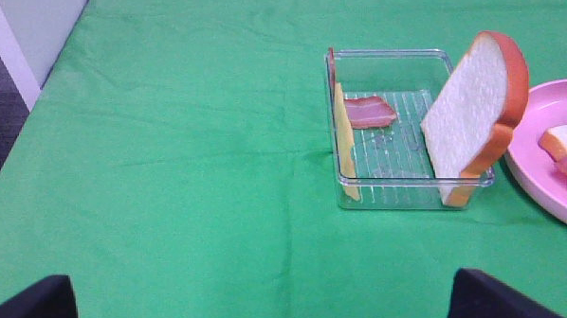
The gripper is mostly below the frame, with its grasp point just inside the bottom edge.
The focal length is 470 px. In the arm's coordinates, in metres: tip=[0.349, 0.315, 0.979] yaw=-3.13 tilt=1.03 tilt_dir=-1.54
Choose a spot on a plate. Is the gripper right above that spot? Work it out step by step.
Plate: pixel (532, 167)
Going straight down, the gripper lands: below the picture
Offset right in the picture ≈ 0.261 m
Offset up in the picture ≈ 0.246 m
Picture right, in the arm's axes = (cos(yaw), sin(yaw)) = (cos(-3.13), sin(-3.13)) = (-1.000, -0.012)
Picture up, in the arm's axes = (-sin(yaw), cos(yaw)) = (0.012, -1.000)
Move = offset right × picture right + offset up × picture up = 0.261 × (-1.000, -0.012) + 0.246 × (0.012, -1.000) = (-0.258, -0.249) m
Target = tip + move = (0.349, 0.315) + (-0.258, -0.249) = (0.091, 0.066) m
Distance to move = √((-0.258)² + (-0.249)²) = 0.359 m
Lined up (within 0.02 m)? 0.359 ≥ 0.02, so no
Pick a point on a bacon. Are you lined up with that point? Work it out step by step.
Bacon: pixel (368, 112)
Going straight down, the gripper lands: below the picture
Offset right in the picture ≈ 0.115 m
Offset up in the picture ≈ 0.331 m
Picture right, in the arm's axes = (cos(yaw), sin(yaw)) = (cos(-3.13), sin(-3.13)) = (-1.000, -0.012)
Picture up, in the arm's axes = (-sin(yaw), cos(yaw)) = (0.012, -1.000)
Move = offset right × picture right + offset up × picture up = 0.115 × (-1.000, -0.012) + 0.331 × (0.012, -1.000) = (-0.111, -0.332) m
Target = tip + move = (0.349, 0.315) + (-0.111, -0.332) = (0.238, -0.017) m
Distance to move = √((-0.111)² + (-0.332)²) = 0.350 m
Lined up (within 0.02 m)? 0.350 ≥ 0.02, so no
